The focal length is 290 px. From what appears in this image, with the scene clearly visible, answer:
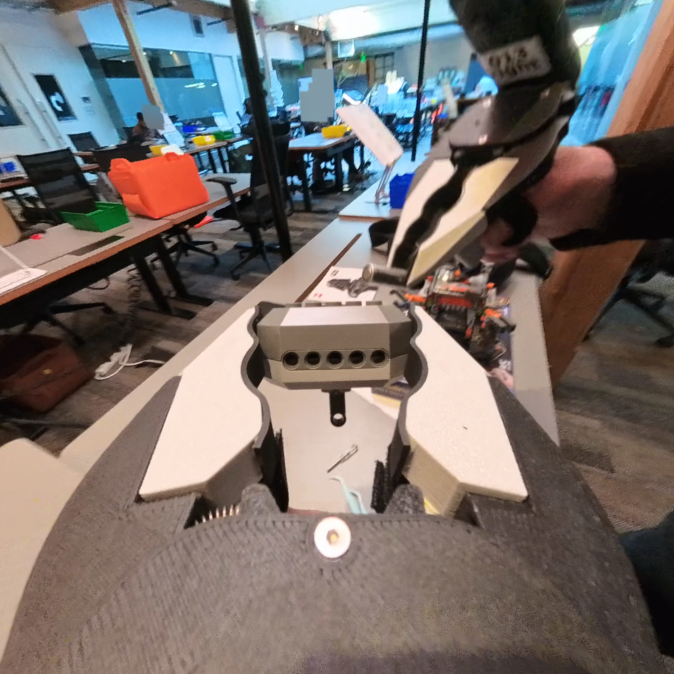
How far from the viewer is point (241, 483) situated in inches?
2.67

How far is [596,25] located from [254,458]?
7552 mm

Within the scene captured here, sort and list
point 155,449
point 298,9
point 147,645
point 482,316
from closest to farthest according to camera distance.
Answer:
point 147,645 < point 155,449 < point 482,316 < point 298,9

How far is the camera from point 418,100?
254.4cm

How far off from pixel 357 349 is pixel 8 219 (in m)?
1.846

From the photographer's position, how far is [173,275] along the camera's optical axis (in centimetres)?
221.1

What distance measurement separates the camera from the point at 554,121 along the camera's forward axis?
0.594 feet

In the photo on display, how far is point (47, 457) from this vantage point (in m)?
0.403

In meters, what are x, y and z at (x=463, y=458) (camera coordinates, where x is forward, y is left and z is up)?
(0.066, -0.029, -0.028)

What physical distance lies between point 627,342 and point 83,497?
2319mm

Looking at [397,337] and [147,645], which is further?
[397,337]

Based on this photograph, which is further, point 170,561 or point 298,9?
point 298,9

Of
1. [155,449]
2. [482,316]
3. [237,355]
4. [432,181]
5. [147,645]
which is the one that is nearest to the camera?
[147,645]

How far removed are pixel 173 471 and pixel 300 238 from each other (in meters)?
3.306

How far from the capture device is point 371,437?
0.475 meters

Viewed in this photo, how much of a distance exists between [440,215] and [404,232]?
38 millimetres

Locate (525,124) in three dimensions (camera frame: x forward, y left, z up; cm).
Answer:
(18.7, -12.2, 13.7)

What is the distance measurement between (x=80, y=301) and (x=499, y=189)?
324.1 cm

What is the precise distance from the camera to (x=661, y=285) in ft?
6.648

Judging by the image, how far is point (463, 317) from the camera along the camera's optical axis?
1.694ft

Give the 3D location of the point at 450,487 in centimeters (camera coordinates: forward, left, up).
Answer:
(6.2, -2.4, -3.2)

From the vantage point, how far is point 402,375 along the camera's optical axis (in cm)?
11.4
